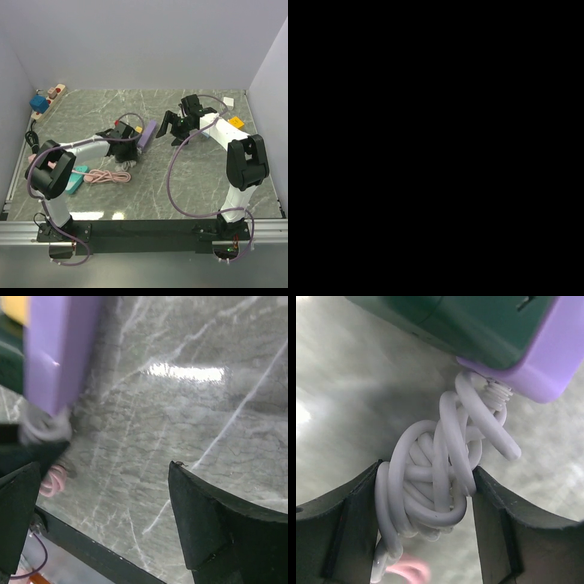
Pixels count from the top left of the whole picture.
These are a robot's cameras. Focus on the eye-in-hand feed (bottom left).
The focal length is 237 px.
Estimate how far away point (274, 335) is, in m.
0.14
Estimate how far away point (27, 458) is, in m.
0.24
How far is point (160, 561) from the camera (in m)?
0.35
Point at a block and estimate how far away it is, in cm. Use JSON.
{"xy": [59, 350], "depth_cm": 16.9}
